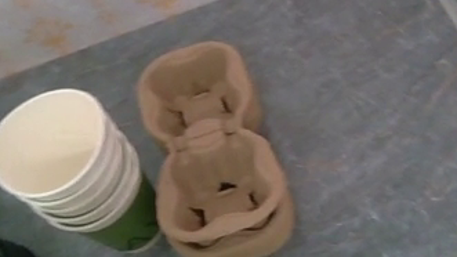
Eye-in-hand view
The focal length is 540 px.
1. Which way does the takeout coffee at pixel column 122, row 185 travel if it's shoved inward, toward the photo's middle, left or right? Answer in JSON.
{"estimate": "right"}
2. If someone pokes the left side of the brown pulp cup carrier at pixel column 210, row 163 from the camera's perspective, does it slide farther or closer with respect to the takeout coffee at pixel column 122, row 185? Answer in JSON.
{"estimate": "farther"}
